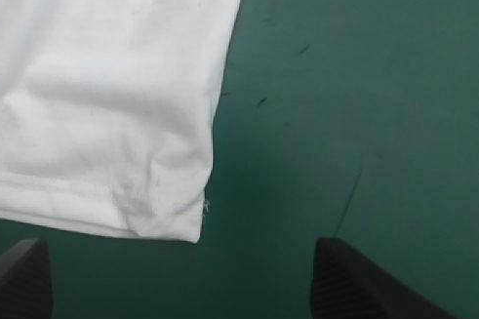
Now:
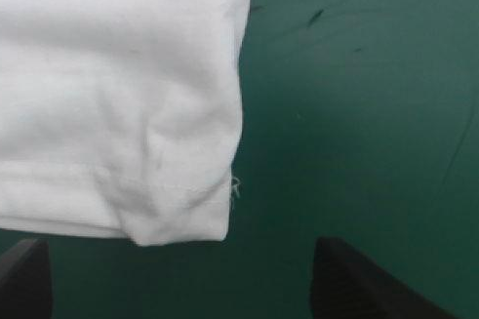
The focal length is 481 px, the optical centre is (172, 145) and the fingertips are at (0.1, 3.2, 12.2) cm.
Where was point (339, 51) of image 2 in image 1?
[276, 123]
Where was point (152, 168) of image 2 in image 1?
[152, 185]
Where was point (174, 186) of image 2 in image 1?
[165, 198]
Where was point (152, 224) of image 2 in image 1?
[149, 222]
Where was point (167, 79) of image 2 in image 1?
[166, 130]
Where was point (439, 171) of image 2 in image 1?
[341, 206]
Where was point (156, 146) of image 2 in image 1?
[156, 171]
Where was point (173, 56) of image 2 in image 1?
[171, 116]
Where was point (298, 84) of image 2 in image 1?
[249, 141]
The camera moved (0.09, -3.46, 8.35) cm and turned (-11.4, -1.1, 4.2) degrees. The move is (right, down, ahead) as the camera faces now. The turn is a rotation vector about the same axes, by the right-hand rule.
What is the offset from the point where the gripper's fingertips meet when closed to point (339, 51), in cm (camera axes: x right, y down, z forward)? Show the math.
Match in image 1: (276, 123)
Lens distortion: small
Corrected for the turn = (276, 123) rotated by (11.4, 1.1, -4.2) degrees = (284, 16)
Disparity in x = 284 - 339 = -55 px
Pixels from centre = 284 - 172 = 112 px
Depth = (focal length * move right - pixels from centre * move ahead) / disparity = (481 * 0.09 - 112 * 8.35) / (-55) = (43.29 - 935.2) / (-55) = -891.91 / (-55) = 16.2 cm
Right of the camera = (x - centre x) * depth / focal length = (339 - 172) * 16.2 / 481 = 5.6 cm
Down from the camera = (y - centre y) * depth / focal length = (51 - 145) * 16.2 / 481 = -3.2 cm
Offset = (right, down, depth) - fingertips = (5.6, -3.2, 16.2) - (0.1, 3.2, 12.2) = (5.5, -6.4, 4.0) cm
Between the fingers? no
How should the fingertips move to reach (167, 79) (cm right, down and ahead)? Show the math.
Match in image 1: (166, 130)
Lens distortion: small
Corrected for the turn = (166, 130) rotated by (11.4, 1.1, -4.2) degrees = (171, 33)
Disparity in y = 33 - 79 = -46 px
Pixels from centre = 33 - 145 = -112 px
Depth = (focal length * move down - pixels from centre * move ahead) / disparity = (481 * (-3.46) - (-112) * 8.35) / (-46) = (-1664.26 - (-935.2)) / (-46) = -729.06 / (-46) = 15.8 cm
Right of the camera = (x - centre x) * depth / focal length = (167 - 172) * 15.8 / 481 = -0.2 cm
Down from the camera = (y - centre y) * depth / focal length = (79 - 145) * 15.8 / 481 = -2.2 cm
Offset = (right, down, depth) - fingertips = (-0.2, -2.2, 15.8) - (0.1, 3.2, 12.2) = (-0.3, -5.4, 3.6) cm
Between the fingers? no
